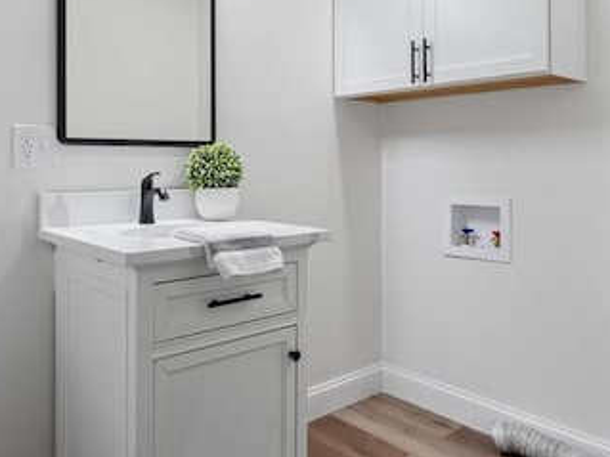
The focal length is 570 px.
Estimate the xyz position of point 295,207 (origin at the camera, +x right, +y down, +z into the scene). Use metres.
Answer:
(-0.05, -0.10, 2.43)

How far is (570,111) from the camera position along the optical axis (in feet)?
7.04

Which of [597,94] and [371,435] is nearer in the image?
[597,94]

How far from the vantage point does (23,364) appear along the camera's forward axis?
1.72 metres

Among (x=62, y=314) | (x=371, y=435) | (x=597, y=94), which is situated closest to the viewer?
(x=62, y=314)

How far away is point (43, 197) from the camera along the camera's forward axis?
1.67 metres

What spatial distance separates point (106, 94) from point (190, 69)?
1.13 ft

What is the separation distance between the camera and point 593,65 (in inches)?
81.1

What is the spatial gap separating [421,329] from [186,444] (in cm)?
147

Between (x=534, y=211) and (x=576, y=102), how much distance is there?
1.44 ft

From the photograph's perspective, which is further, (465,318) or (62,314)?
(465,318)

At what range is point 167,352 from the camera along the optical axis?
1417 mm

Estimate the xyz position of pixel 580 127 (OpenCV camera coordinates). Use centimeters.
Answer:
(100, -38, 213)

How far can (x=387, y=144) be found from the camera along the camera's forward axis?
2753 millimetres

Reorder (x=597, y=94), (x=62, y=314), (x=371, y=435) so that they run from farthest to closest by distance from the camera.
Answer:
(x=371, y=435) > (x=597, y=94) > (x=62, y=314)

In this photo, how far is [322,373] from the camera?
2.61 metres

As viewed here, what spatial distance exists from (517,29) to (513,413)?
4.88ft

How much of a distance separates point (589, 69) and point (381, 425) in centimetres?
163

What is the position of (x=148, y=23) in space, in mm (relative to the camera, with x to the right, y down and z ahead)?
(-548, -714, 1879)

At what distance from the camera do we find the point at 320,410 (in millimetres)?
2599

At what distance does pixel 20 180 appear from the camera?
1.64 m

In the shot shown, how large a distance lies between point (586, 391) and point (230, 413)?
137 cm

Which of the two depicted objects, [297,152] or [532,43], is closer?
[532,43]
